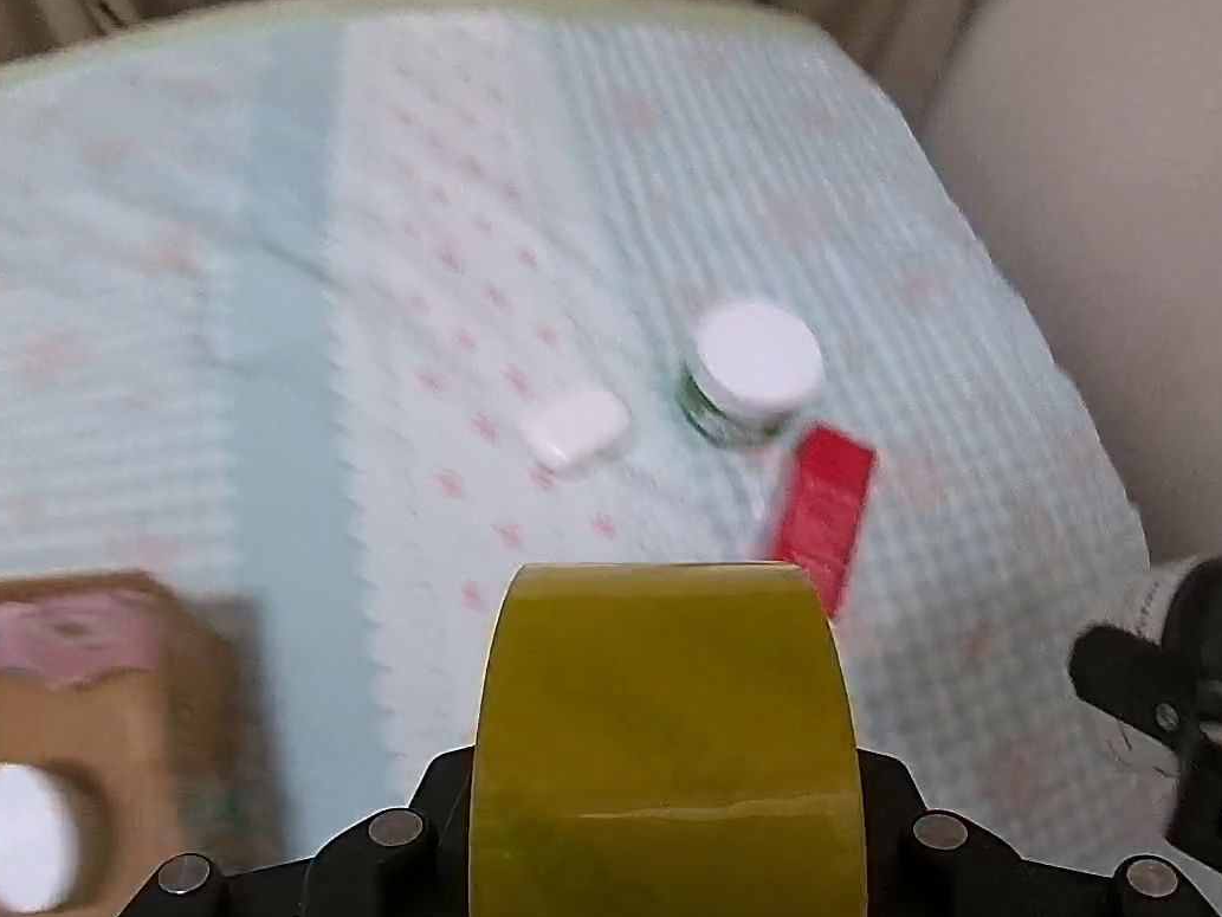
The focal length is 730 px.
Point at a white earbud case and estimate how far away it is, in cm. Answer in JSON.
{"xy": [582, 426], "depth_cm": 36.9}
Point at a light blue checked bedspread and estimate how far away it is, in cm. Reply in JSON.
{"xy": [78, 320], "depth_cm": 32.5}
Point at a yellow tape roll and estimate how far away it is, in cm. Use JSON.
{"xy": [664, 886], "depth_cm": 5.8}
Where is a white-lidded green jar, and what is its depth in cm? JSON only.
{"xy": [751, 373], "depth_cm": 35.3}
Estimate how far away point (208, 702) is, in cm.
25.0
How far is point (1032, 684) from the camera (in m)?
0.367
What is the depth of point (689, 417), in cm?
38.7
